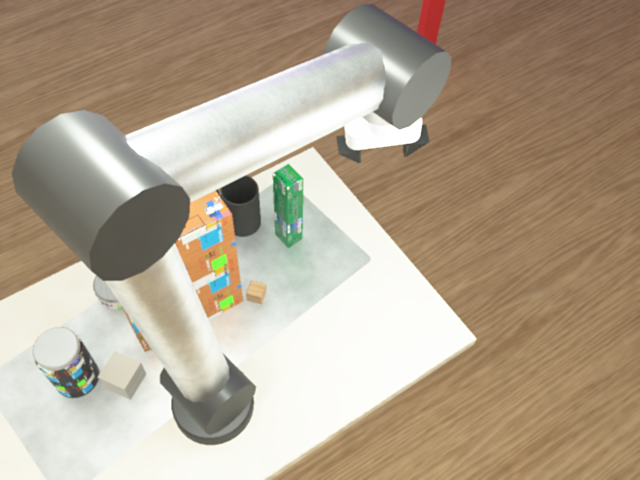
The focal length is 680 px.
1. What distance is the jar at (66,362) from the camera at? [m]
Close to 1.07 m.
2. What distance is the spot at pixel (100,286) from the camera at? [m]
Close to 1.26 m.
3. What distance is the block at (256,292) from the camera at? [m]
Close to 1.27 m.
4. What distance is the mug at (245,212) from the camera at? [m]
Close to 1.30 m.
